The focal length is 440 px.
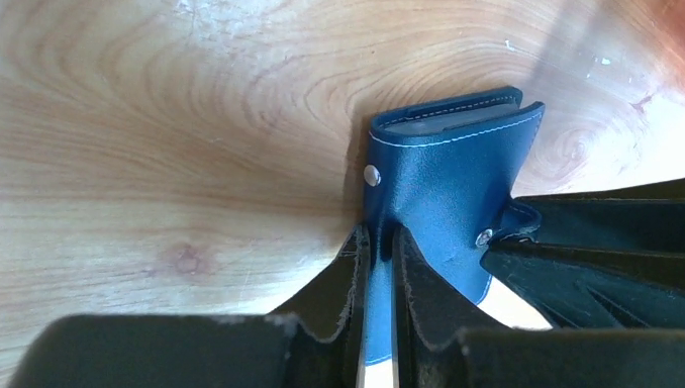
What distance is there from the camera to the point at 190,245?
11.9 cm

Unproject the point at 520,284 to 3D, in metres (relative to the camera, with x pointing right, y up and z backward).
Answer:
(0.068, -0.035, -0.162)

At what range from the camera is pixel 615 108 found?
0.224m

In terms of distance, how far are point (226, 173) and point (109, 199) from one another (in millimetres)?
26

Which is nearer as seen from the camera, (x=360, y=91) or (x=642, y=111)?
(x=360, y=91)

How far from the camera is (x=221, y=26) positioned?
0.094m

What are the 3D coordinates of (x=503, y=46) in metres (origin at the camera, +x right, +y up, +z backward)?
(0.056, 0.051, -0.146)

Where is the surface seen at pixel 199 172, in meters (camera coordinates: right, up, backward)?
(-0.034, 0.005, -0.109)

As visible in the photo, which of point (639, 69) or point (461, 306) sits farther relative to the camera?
point (639, 69)

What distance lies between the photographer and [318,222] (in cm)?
14.1

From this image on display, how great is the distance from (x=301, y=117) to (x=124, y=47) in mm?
44

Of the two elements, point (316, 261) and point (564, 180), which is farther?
point (564, 180)

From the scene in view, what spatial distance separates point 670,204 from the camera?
137mm

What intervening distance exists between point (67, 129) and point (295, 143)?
0.168 feet

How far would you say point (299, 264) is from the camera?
0.146 m

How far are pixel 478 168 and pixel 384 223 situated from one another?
39 mm

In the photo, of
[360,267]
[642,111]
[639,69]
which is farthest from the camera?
[642,111]

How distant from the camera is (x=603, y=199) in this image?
152 mm

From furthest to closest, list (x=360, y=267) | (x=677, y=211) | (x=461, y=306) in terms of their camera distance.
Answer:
(x=677, y=211)
(x=360, y=267)
(x=461, y=306)

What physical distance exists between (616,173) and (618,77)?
0.311 feet

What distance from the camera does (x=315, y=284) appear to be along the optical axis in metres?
0.095

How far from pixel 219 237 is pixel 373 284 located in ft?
0.180

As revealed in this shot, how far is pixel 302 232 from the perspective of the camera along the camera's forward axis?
13.9 cm
